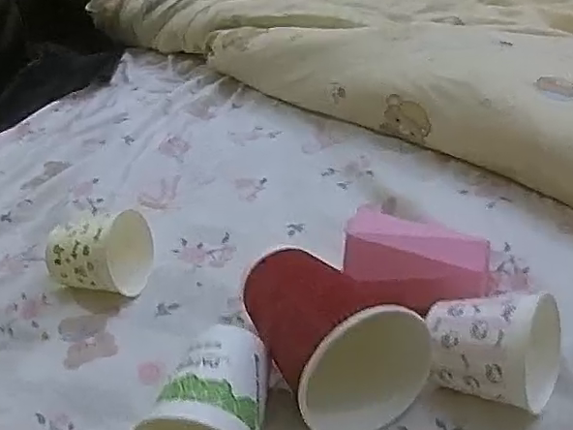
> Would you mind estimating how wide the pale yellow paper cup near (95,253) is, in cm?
6
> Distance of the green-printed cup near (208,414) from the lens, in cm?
30
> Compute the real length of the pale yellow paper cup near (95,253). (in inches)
3
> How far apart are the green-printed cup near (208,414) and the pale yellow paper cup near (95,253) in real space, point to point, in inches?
8
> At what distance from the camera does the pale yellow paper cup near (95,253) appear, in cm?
45
